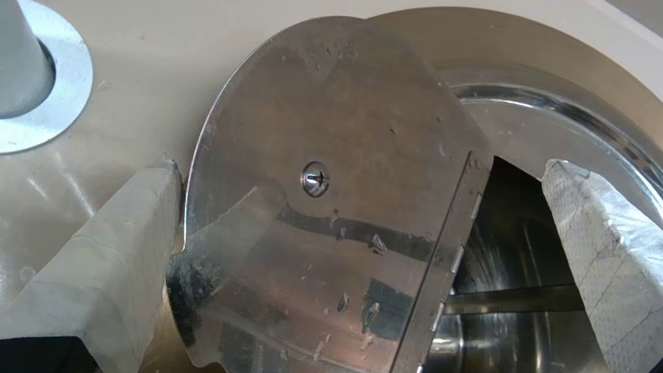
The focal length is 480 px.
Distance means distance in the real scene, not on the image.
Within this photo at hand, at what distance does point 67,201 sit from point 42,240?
1.5 cm

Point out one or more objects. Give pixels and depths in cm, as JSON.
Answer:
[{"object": "stainless lid", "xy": [324, 227], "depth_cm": 15.9}]

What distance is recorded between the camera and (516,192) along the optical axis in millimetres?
215

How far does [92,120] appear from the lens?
0.569 feet

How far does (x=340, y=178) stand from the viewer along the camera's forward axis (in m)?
0.16

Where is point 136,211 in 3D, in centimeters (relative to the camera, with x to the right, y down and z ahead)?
(-4.3, 0.6, 10.5)

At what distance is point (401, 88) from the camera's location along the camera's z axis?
0.596 ft

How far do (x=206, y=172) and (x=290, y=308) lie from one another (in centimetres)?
5.1

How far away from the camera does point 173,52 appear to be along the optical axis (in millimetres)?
191

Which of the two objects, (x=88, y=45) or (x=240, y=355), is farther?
(x=88, y=45)

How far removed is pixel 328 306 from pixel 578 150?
0.16 metres

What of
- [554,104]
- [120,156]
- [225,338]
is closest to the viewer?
[225,338]

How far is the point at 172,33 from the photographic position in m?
0.19

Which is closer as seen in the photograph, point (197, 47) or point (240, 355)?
point (240, 355)

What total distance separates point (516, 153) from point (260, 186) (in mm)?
135

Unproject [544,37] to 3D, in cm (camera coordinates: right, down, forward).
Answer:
(11.0, -7.7, 25.0)

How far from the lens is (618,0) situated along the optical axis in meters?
0.28

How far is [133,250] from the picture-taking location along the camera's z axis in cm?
9.5
